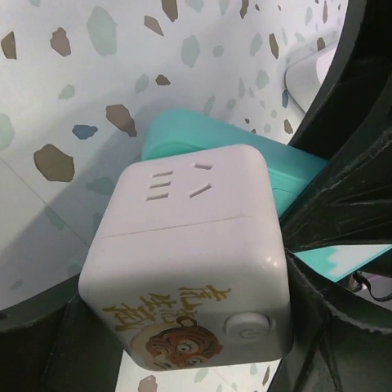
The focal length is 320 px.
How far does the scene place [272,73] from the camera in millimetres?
261

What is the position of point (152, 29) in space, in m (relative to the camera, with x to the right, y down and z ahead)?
(-0.023, -0.089, 0.172)

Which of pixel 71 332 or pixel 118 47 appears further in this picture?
pixel 118 47

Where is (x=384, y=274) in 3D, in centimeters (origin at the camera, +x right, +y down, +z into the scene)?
(24.1, 10.1, 38.7)

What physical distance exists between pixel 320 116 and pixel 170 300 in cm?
11.3

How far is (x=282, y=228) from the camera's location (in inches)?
5.48

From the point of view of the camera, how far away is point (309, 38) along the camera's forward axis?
0.996ft

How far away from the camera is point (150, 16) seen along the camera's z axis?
6.70 inches

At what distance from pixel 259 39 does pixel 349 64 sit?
0.127 meters

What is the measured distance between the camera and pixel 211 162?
11.0 centimetres

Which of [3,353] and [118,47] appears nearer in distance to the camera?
[3,353]

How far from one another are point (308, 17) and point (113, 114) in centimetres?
23.9

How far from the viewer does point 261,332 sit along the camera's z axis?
8.9cm

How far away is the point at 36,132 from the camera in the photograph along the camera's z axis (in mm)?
137

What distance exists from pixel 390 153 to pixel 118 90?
0.413 feet

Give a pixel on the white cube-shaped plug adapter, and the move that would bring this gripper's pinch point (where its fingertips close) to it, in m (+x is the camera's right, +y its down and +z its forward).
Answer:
(192, 261), offset (-0.005, -0.010, -0.070)

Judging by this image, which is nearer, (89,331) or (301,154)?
(89,331)

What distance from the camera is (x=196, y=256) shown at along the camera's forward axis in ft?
0.257
